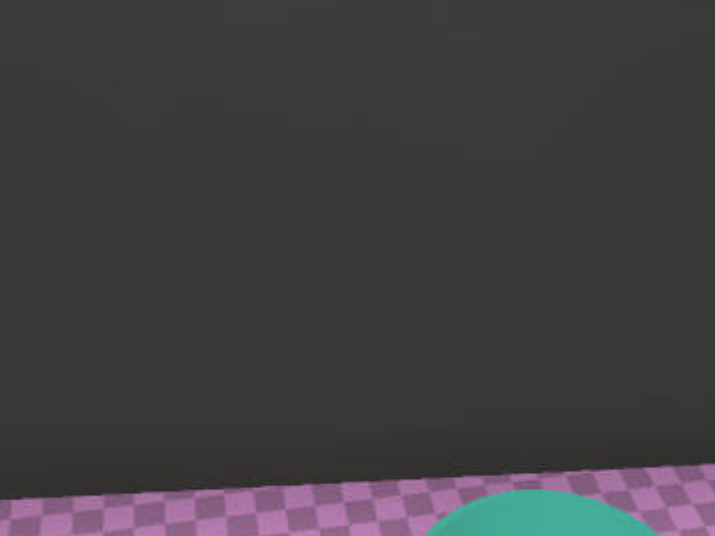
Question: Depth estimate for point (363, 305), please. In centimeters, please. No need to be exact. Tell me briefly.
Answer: Somewhere near 39 cm.

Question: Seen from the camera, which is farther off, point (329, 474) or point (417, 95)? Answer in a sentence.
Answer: The farther one is point (329, 474).

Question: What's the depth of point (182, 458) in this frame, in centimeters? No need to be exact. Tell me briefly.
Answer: About 43 cm from the camera.

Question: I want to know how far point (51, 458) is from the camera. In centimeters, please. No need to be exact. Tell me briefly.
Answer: Roughly 43 cm from the viewpoint.

